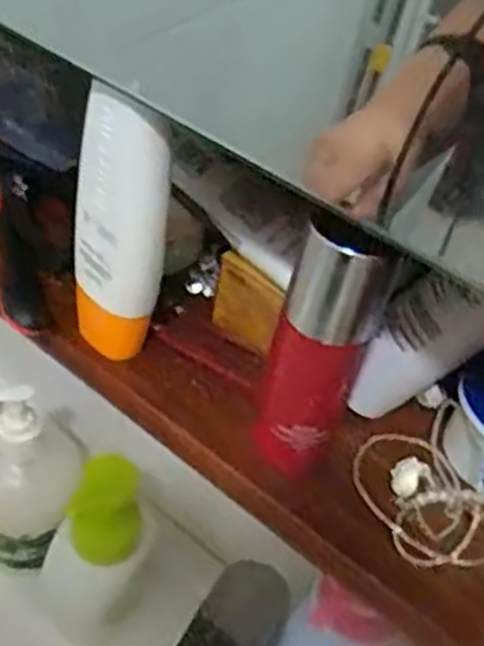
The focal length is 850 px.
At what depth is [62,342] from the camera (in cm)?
36.2

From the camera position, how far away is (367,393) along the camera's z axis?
0.345 metres

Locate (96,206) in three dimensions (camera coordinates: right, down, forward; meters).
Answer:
(-0.055, -0.044, 0.309)

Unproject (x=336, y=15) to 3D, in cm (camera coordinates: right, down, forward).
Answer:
(12.4, -41.9, 116.4)

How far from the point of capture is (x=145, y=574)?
60.4 cm

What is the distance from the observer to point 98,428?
67.4 cm

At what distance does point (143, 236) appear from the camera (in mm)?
312

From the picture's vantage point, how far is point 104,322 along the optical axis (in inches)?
14.33

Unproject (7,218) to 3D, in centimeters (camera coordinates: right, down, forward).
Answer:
(-11.3, -5.0, 39.4)

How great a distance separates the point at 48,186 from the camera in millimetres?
403

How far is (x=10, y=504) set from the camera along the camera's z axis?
1.851ft

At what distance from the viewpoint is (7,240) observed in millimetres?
383
